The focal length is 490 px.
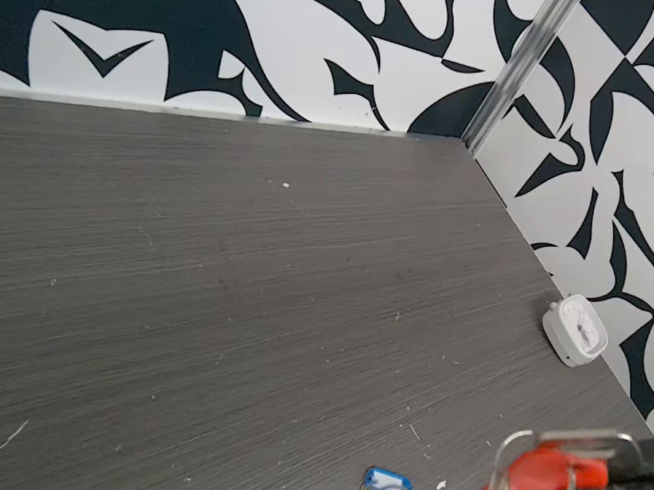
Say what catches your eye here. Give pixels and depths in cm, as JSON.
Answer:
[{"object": "red key", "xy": [534, 485], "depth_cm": 10.5}, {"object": "blue key", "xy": [386, 480], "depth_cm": 45.1}]

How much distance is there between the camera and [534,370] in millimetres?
609

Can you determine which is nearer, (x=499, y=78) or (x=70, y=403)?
(x=70, y=403)

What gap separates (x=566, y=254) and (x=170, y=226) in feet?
2.02

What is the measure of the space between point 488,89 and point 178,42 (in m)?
0.52

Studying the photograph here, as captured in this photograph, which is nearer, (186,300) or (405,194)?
(186,300)

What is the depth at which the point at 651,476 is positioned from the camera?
0.324 feet

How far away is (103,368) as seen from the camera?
45.8cm

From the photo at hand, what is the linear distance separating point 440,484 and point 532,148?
611 millimetres

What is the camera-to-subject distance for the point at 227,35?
667 mm

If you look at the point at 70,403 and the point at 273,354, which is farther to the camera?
the point at 273,354

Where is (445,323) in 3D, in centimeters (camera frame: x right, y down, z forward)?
(15.3, 9.4, 61.0)

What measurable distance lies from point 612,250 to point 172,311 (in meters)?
0.64

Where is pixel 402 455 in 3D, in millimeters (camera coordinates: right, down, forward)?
(77, 197, 478)

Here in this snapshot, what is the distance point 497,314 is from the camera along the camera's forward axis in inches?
25.83

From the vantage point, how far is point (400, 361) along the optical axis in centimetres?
55.0

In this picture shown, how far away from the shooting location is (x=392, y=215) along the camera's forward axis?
27.92 inches

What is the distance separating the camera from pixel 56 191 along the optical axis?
1.822 feet
